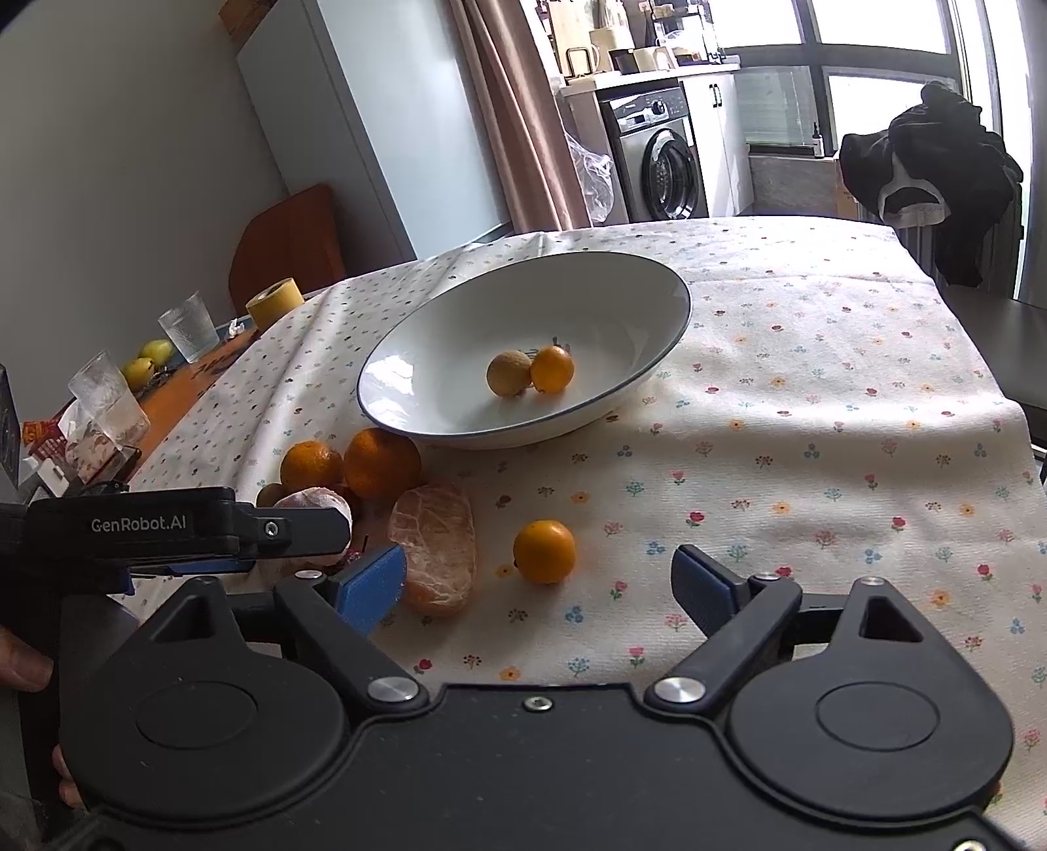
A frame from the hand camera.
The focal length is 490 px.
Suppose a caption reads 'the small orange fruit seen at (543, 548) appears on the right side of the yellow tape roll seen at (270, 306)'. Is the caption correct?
yes
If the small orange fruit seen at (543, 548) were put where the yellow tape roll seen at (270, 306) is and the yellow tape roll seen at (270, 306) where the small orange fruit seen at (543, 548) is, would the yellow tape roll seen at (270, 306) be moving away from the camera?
no
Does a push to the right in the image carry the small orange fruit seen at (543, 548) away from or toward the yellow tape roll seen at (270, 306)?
away from
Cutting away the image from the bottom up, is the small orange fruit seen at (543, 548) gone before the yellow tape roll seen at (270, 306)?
yes
